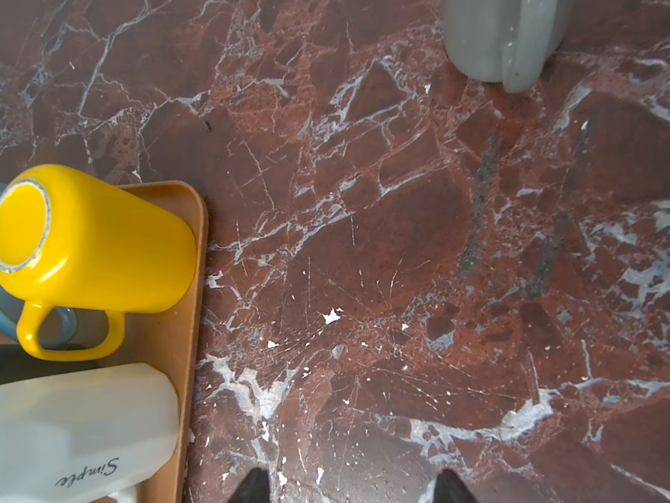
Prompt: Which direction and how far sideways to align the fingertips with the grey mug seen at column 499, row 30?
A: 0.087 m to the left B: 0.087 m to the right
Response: B

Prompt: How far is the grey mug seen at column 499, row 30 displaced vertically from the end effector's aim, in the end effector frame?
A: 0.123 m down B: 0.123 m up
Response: B

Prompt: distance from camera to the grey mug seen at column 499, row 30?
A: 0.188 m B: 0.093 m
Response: A

